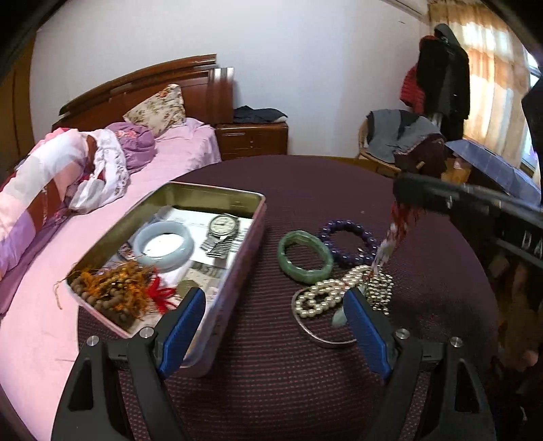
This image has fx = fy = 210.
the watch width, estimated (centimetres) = 3.2
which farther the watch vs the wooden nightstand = wooden nightstand
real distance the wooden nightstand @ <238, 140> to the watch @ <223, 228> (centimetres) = 136.0
